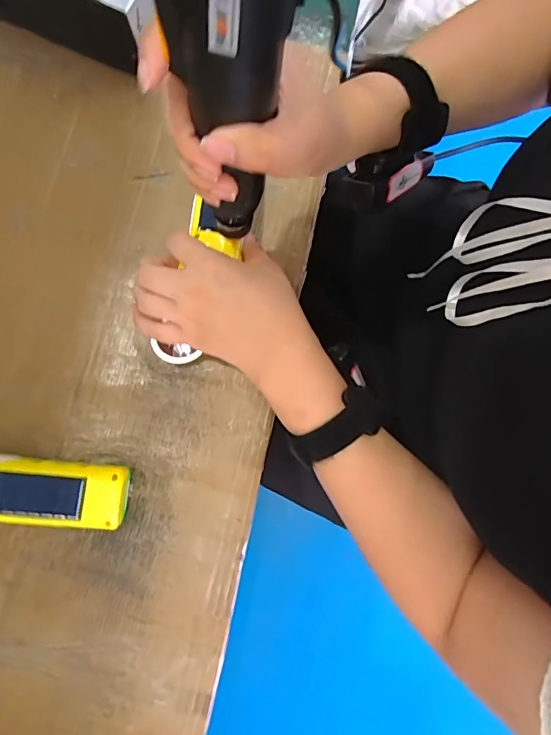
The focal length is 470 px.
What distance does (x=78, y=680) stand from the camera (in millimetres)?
362

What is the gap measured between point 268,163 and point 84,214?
0.263m

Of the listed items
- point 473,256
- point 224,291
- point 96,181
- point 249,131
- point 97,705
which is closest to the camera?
point 249,131

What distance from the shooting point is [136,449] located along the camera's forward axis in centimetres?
37.6

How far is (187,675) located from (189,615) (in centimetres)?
3.9

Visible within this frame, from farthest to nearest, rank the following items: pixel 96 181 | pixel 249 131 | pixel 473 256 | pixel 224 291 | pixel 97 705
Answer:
pixel 96 181 → pixel 97 705 → pixel 224 291 → pixel 473 256 → pixel 249 131

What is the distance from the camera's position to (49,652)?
0.365 m

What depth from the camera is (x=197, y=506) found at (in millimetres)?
374

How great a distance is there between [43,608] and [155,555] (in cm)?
8.8

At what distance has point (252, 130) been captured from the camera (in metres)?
0.194

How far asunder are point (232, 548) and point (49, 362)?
208 millimetres

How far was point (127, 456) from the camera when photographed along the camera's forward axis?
0.375 meters

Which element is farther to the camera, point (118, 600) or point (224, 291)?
point (118, 600)

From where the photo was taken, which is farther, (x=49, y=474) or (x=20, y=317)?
(x=20, y=317)

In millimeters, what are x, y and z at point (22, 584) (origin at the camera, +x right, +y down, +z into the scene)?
(-189, 157, 369)

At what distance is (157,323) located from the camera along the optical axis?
1.100 ft

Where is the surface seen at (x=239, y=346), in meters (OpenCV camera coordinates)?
(-0.025, -0.017, 0.316)

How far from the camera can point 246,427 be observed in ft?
1.248

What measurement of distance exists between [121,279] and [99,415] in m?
0.113

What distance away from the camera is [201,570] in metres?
0.372

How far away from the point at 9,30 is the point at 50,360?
12.05 inches

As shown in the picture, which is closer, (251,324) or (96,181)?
(251,324)

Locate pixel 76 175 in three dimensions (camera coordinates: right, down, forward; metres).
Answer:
(-0.177, -0.171, 0.397)
